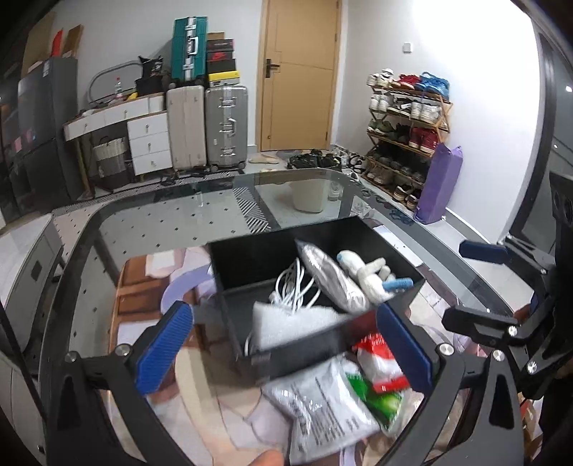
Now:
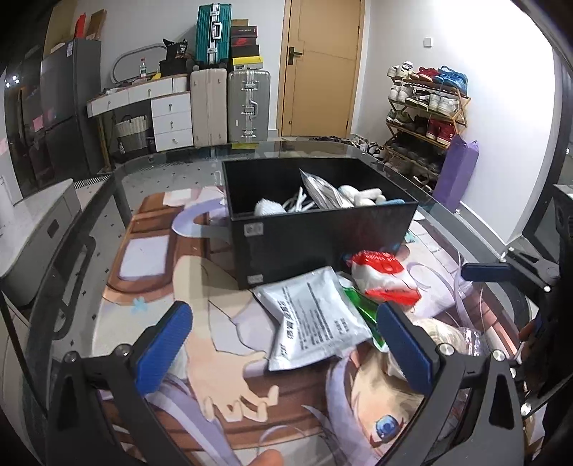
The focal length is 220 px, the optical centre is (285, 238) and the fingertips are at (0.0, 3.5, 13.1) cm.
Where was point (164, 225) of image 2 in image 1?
[152, 304]
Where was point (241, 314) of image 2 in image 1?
[253, 413]
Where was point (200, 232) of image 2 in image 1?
[192, 316]
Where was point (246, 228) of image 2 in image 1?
[253, 360]
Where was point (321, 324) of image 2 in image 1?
[333, 422]
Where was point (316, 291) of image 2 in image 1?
[326, 390]
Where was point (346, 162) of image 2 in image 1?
[342, 222]
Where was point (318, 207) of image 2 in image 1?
[318, 286]
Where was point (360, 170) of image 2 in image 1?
[358, 227]
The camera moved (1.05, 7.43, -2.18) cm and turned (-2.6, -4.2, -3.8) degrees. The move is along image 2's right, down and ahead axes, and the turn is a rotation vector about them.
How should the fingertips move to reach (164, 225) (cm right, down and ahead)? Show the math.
Same point in image 1: (152, 304)
Lens distortion: too large to triangulate
Depth by eye ~ 24.8 cm
Right of the camera ~ -15.3 cm
Down from the camera ~ -1.7 cm
Offset = (right, down, depth) - fingertips = (-15.3, -1.7, 24.8) - (0.0, 3.5, 13.1) = (-15.3, -5.2, 11.7) cm
Is that point where the fingertips would close? no
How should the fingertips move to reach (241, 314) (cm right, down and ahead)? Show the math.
Same point in image 1: (253, 413)
Lens distortion: too large to triangulate
Depth by eye ~ 16.7 cm
Right of the camera ~ -3.5 cm
Down from the camera ~ 6.1 cm
Offset = (right, down, depth) - fingertips = (-3.5, 6.1, 16.7) - (0.0, 3.5, 13.1) = (-3.5, 2.6, 3.6) cm
Is that point where the fingertips would close? no
